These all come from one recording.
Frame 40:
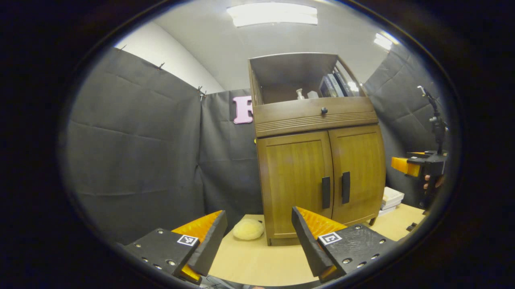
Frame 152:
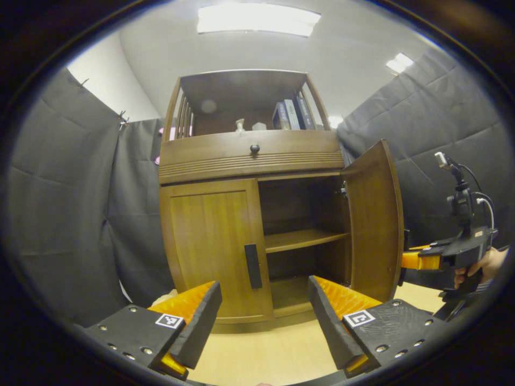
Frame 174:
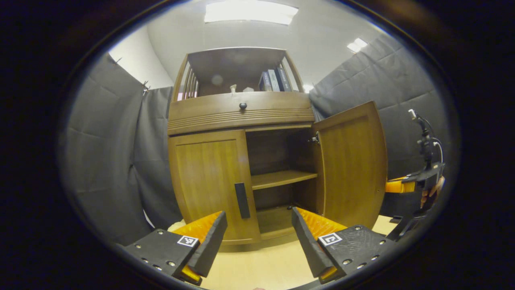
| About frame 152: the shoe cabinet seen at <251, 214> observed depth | 52.4 centimetres. |
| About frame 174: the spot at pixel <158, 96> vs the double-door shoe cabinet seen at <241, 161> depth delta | 46.7 centimetres. |
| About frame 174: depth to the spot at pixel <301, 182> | 69.7 centimetres. |
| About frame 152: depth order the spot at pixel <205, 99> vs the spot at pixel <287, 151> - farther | The spot at pixel <205, 99>. |
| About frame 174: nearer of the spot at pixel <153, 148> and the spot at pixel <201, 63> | The spot at pixel <201, 63>. |
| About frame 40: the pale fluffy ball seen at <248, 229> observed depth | 53.1 centimetres. |
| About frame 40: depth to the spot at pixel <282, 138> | 45.4 centimetres. |
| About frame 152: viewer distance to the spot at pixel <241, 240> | 51.0 centimetres. |
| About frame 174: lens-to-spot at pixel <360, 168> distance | 27.9 centimetres. |
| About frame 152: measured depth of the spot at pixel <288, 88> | 76.8 centimetres. |
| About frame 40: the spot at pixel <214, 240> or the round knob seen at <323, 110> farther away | The round knob seen at <323, 110>. |
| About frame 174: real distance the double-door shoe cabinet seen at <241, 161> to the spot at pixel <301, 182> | 44.4 centimetres. |
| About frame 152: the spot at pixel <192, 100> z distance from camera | 78.4 centimetres. |
